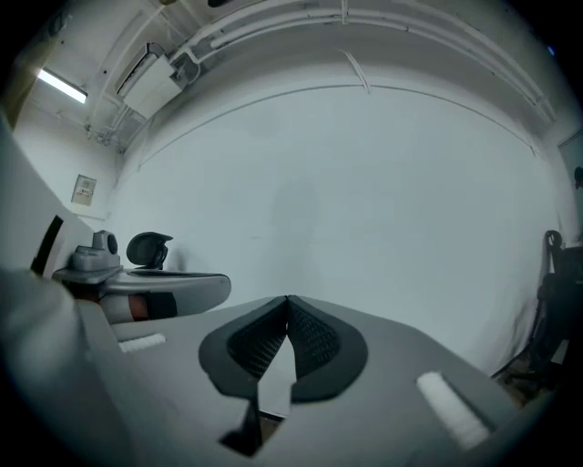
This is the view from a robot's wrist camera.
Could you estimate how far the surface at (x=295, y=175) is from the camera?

Close to 63.3 centimetres.

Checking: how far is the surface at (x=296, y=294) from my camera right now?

Looks like 56.4 centimetres.

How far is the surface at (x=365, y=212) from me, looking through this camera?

Somewhere near 53.1 centimetres.

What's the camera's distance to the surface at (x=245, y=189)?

69.9 centimetres from the camera.

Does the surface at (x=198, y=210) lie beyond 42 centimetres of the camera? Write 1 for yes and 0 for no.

1

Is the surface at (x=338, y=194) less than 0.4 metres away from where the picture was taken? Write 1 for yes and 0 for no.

0

